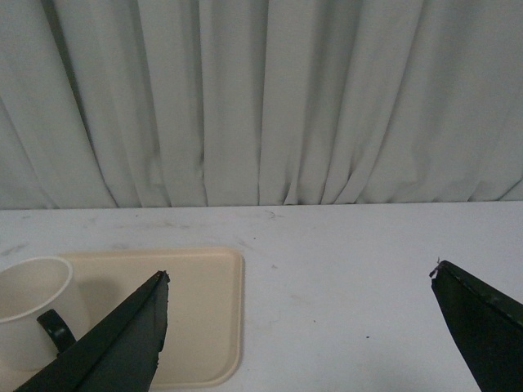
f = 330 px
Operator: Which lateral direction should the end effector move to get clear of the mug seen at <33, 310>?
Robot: right
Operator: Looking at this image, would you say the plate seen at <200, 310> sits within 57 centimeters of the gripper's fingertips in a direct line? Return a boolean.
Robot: true
